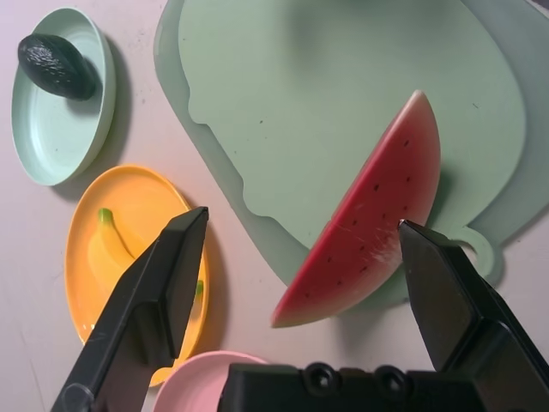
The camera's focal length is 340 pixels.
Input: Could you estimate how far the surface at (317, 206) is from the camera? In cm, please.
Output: Roughly 24.4 cm from the viewpoint.
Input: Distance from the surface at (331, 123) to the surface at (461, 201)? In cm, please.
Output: That's roughly 9.9 cm.
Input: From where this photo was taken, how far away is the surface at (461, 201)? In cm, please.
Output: Close to 19.8 cm.
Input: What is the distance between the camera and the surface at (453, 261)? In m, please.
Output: Roughly 0.094 m from the viewpoint.
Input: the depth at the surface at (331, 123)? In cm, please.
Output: 24.1 cm.
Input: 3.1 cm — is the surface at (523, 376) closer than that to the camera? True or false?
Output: false
